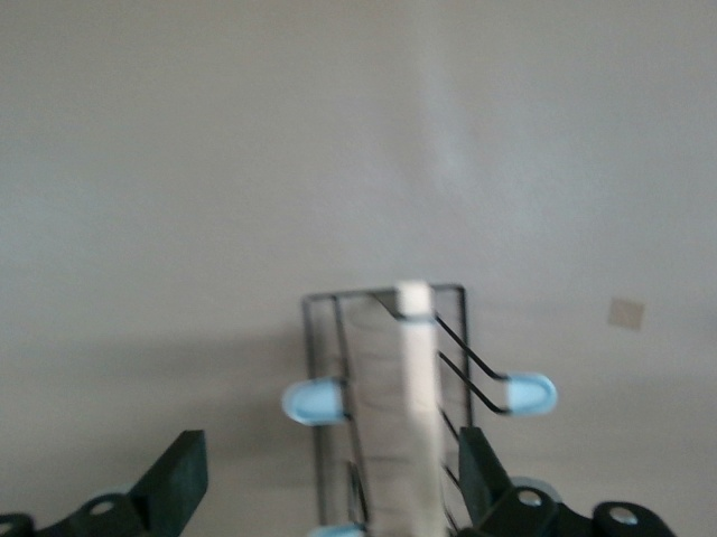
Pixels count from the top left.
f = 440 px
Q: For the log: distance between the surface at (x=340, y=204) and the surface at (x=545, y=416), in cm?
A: About 24.8 cm
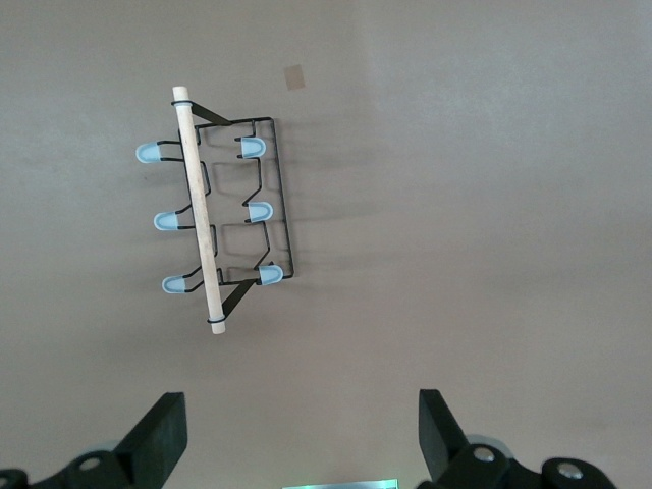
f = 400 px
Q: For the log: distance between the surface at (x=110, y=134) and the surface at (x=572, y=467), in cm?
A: About 62.1 cm
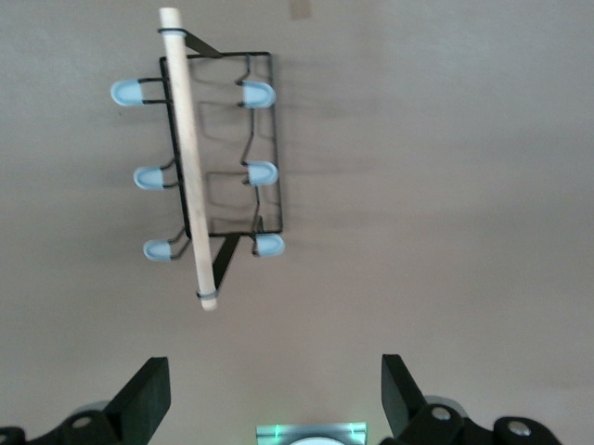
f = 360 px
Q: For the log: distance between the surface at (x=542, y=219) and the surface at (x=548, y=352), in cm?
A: About 23.6 cm
